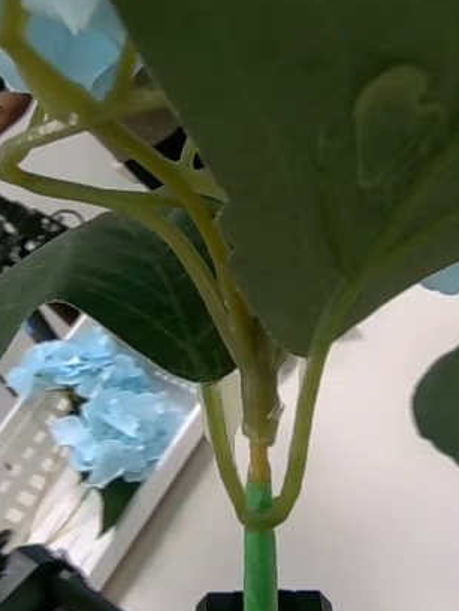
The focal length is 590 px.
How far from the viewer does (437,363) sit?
0.460 metres

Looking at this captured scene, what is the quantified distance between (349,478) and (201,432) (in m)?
0.189

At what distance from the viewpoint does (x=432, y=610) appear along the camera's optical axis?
1.150 ft

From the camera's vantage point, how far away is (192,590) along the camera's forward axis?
50.6 centimetres

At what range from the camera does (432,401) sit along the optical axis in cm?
43.8

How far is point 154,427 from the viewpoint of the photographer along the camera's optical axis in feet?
1.990

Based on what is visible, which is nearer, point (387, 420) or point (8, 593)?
point (8, 593)

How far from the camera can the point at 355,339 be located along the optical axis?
560mm

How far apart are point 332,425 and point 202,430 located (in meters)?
0.152

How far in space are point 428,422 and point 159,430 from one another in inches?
11.22

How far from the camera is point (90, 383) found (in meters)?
0.670

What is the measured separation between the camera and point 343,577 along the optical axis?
1.343ft

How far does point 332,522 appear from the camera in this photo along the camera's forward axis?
445 mm

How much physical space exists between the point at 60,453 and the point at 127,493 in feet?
0.851

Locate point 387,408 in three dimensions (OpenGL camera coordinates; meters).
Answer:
(0.131, -0.085, -0.478)

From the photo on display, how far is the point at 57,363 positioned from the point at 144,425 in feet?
0.501

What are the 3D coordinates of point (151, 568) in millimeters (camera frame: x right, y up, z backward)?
(-75, -254, -562)

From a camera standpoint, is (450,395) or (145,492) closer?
(450,395)

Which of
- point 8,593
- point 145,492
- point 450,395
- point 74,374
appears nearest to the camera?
point 8,593

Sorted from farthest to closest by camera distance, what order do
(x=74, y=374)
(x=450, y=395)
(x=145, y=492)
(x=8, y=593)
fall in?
1. (x=74, y=374)
2. (x=145, y=492)
3. (x=450, y=395)
4. (x=8, y=593)

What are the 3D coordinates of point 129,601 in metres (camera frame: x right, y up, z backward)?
(-0.095, -0.283, -0.556)

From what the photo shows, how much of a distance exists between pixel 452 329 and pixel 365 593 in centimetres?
21.8

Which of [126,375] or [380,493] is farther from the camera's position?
[126,375]
